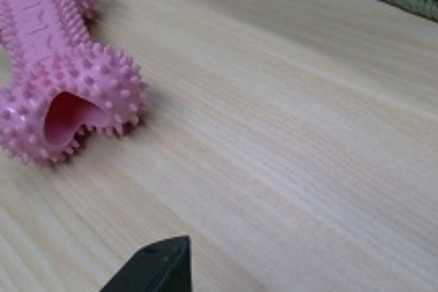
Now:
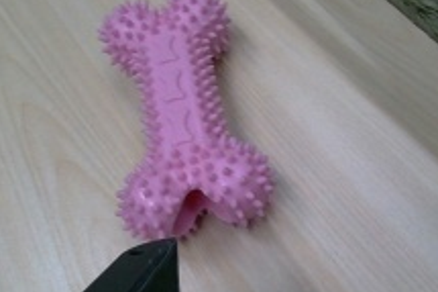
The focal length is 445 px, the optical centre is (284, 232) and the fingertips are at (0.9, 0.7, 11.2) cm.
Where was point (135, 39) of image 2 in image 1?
out of view
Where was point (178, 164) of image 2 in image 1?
[41, 73]
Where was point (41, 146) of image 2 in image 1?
out of view
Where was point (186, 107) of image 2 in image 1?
[49, 33]
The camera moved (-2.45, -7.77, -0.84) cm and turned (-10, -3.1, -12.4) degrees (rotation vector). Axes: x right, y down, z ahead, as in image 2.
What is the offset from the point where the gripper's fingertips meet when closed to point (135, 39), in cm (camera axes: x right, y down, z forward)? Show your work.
Match in image 1: out of view, so can't triangulate
Estimated depth ≈ 18.8 cm
Right of the camera = (x - centre x) * depth / focal length = (135 - 284) * 18.8 / 445 = -6.3 cm
Down from the camera = (y - centre y) * depth / focal length = (39 - 232) * 18.8 / 445 = -8.2 cm
Offset = (right, down, depth) - fingertips = (-6.3, -8.2, 18.8) - (0.9, 0.7, 11.2) = (-7.2, -8.9, 7.6) cm
Would closing now pinch that exact spot? no
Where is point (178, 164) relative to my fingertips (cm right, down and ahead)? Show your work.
Match in image 1: (41, 73)
Lens distortion: small
With the camera's turn undone = (41, 73) rotated by (10, 3.1, 12.4) degrees = (101, -66)
Parallax in y = -66 - 164 = -230 px
Pixels from centre = -66 - 232 = -298 px
Depth = (focal length * move down - pixels from centre * move ahead) / parallax = (445 * (-7.77) - (-298) * (-0.84)) / (-230) = (-3457.65 - 250.32) / (-230) = -3707.97 / (-230) = 16.1 cm
Right of the camera = (x - centre x) * depth / focal length = (178 - 284) * 16.1 / 445 = -3.8 cm
Down from the camera = (y - centre y) * depth / focal length = (164 - 232) * 16.1 / 445 = -2.5 cm
Offset = (right, down, depth) - fingertips = (-3.8, -2.5, 16.1) - (0.9, 0.7, 11.2) = (-4.7, -3.2, 4.9) cm
Would closing now pinch that exact spot? no
